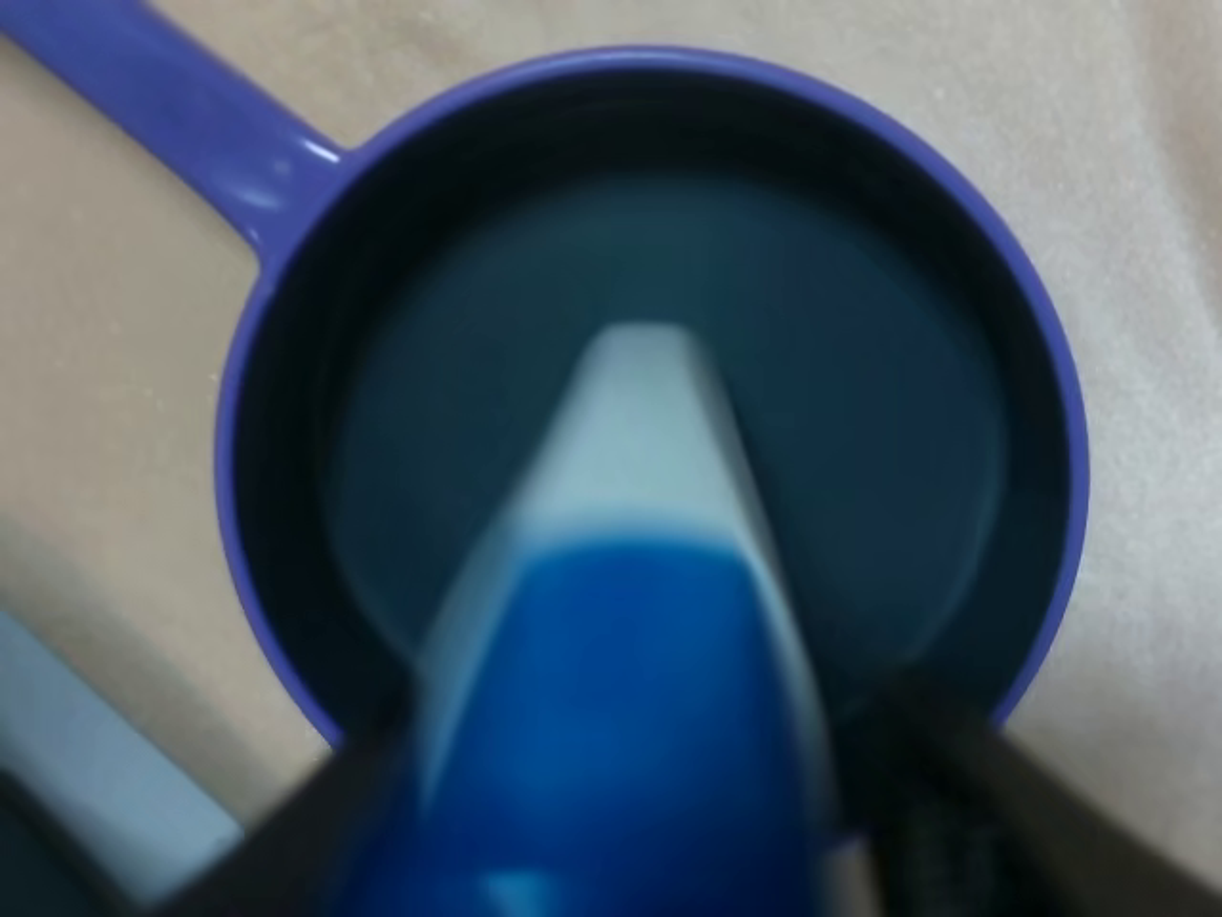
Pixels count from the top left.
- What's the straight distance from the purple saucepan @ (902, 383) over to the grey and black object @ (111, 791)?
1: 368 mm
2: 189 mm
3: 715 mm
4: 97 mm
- 1: 368 mm
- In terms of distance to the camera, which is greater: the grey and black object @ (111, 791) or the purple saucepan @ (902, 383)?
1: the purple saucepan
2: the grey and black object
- 2: the grey and black object
